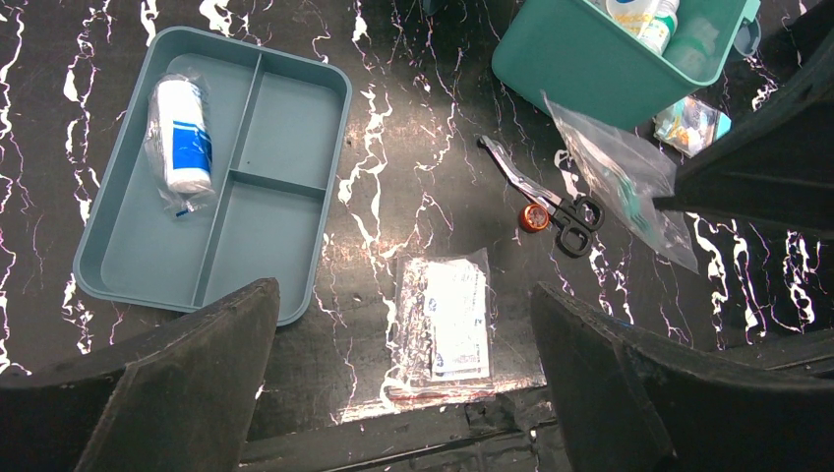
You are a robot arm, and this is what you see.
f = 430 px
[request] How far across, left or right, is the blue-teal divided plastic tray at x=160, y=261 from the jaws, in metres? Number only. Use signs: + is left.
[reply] 0.183
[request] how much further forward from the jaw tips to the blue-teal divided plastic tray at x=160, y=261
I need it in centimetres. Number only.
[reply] 10.7
